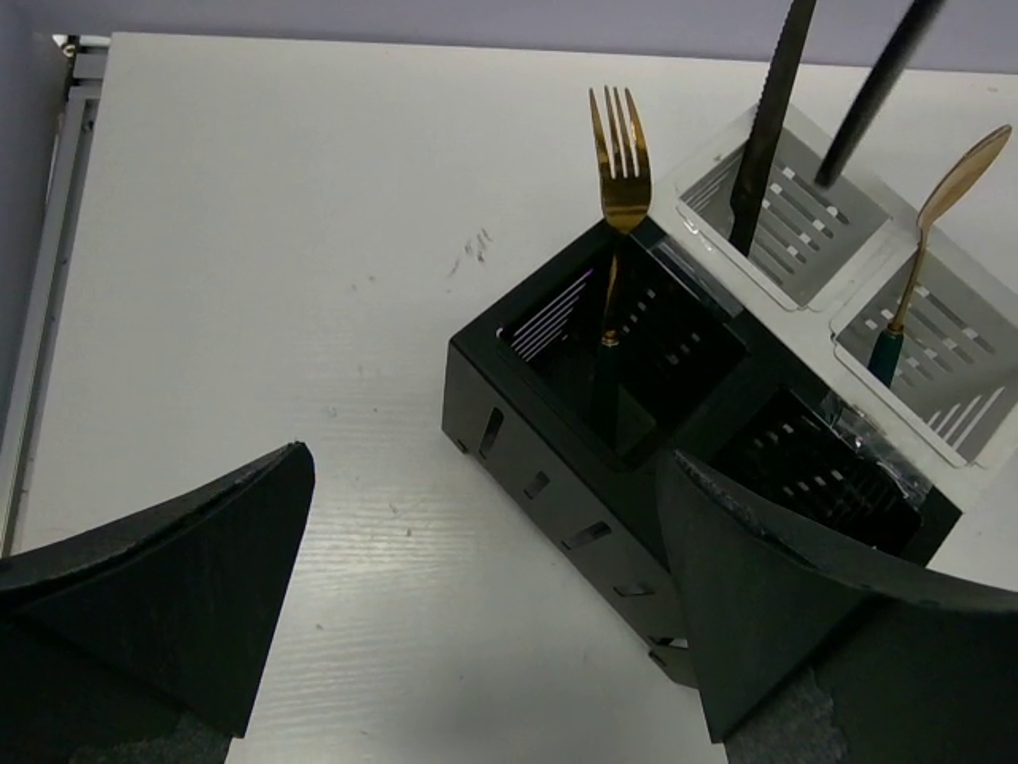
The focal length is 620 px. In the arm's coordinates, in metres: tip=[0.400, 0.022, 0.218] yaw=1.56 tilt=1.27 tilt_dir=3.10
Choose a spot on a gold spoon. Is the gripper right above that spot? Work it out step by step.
Gold spoon: at (964, 175)
Where the gripper would land: (455, 560)
Gap right in the picture ≈ 0.199 m
Gap up in the picture ≈ 0.139 m
Picture right, in the arm's axes = (cos(yaw), sin(yaw)) = (cos(1.56), sin(1.56)) = (0.011, 1.000)
Picture up, in the arm's axes = (-sin(yaw), cos(yaw)) = (-1.000, 0.011)
Move = gap right * picture right + gap up * picture up = 0.199 * (0.011, 1.000) + 0.139 * (-1.000, 0.011) = (-0.137, 0.201) m
New position = tip + move = (0.400, 0.022) + (-0.137, 0.201) = (0.263, 0.223) m
Distance to move = sqrt((-0.137)^2 + 0.201^2) = 0.243 m
Lined up (within 0.02 m)? 0.243 >= 0.02, so no
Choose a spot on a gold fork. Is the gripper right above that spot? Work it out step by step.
Gold fork: at (619, 147)
Where the gripper would land: (455, 560)
Gap right in the picture ≈ 0.055 m
Gap up in the picture ≈ 0.146 m
Picture right, in the arm's axes = (cos(yaw), sin(yaw)) = (cos(1.56), sin(1.56)) = (0.011, 1.000)
Picture up, in the arm's axes = (-sin(yaw), cos(yaw)) = (-1.000, 0.011)
Move = gap right * picture right + gap up * picture up = 0.055 * (0.011, 1.000) + 0.146 * (-1.000, 0.011) = (-0.145, 0.057) m
New position = tip + move = (0.400, 0.022) + (-0.145, 0.057) = (0.255, 0.079) m
Distance to move = sqrt((-0.145)^2 + 0.057^2) = 0.156 m
Lined up (within 0.02 m)? 0.156 >= 0.02, so no
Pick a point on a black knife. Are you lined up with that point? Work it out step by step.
Black knife: at (775, 129)
Where the gripper would land: (455, 560)
Gap right in the picture ≈ 0.140 m
Gap up in the picture ≈ 0.186 m
Picture right, in the arm's axes = (cos(yaw), sin(yaw)) = (cos(1.56), sin(1.56)) = (0.011, 1.000)
Picture up, in the arm's axes = (-sin(yaw), cos(yaw)) = (-1.000, 0.011)
Move = gap right * picture right + gap up * picture up = 0.140 * (0.011, 1.000) + 0.186 * (-1.000, 0.011) = (-0.184, 0.142) m
New position = tip + move = (0.400, 0.022) + (-0.184, 0.142) = (0.216, 0.164) m
Distance to move = sqrt((-0.184)^2 + 0.142^2) = 0.232 m
Lined up (within 0.02 m)? 0.232 >= 0.02, so no
